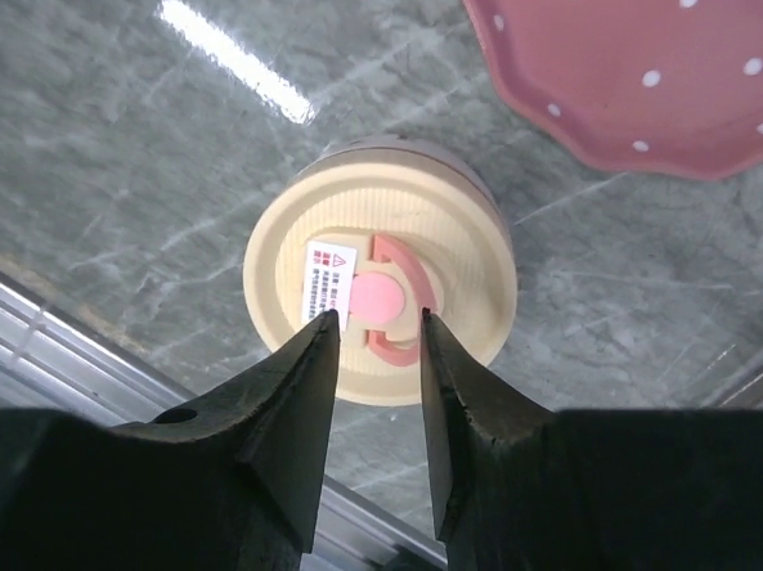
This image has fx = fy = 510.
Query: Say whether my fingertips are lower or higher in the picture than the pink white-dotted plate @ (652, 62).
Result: The fingertips are lower in the picture.
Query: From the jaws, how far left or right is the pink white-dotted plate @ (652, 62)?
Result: The TCP must translate sideways to align with the pink white-dotted plate @ (652, 62), by 11.5 cm right.
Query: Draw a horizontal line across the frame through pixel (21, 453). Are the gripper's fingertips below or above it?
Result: In the frame, the gripper's fingertips are above pixel (21, 453).
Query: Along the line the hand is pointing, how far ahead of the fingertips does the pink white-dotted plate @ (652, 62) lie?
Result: The fingertips would come level with the pink white-dotted plate @ (652, 62) after a forward move of 12.3 cm.
